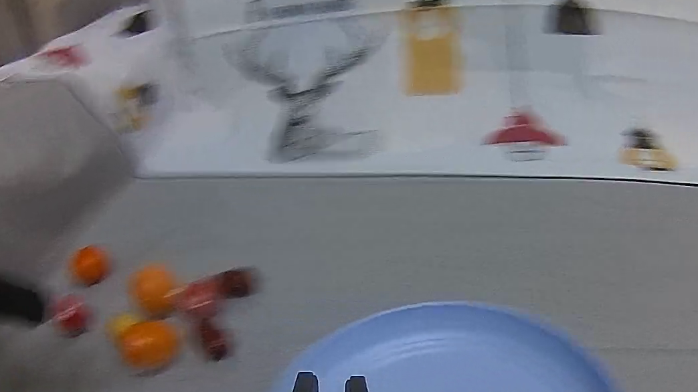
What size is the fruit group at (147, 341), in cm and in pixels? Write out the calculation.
True span ≈ 3.6 cm
Endpoints: (139, 320), (159, 369)
Span in pixels = √((159 - 139)² + (369 - 320)²) = 53 px
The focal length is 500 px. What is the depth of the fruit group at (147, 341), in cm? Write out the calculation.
Distance = focal length × true span / span in pixels = 500 × 3.6 / 53 = 34.0 cm
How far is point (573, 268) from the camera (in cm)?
35.3
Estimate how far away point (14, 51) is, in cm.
84.3
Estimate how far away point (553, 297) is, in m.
0.334
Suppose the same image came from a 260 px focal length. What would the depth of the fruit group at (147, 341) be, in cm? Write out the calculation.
Distance = focal length × true span / span in pixels = 260 × 3.6 / 53 = 17.7 cm
